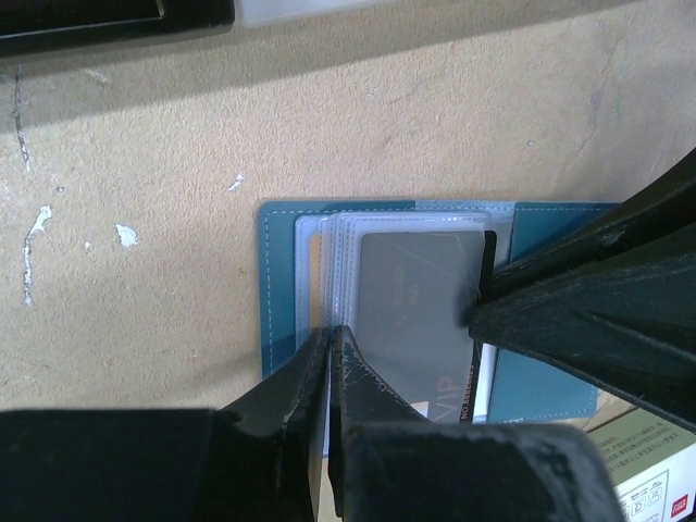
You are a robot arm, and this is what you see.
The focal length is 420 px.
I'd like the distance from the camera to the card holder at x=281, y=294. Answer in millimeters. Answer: 148 millimeters
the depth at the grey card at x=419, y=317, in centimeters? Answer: 16.0 centimeters
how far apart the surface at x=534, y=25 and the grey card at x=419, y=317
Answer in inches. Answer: 4.6 inches
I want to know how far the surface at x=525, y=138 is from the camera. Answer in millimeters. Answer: 169 millimeters
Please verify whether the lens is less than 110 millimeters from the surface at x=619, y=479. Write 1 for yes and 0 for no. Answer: 0
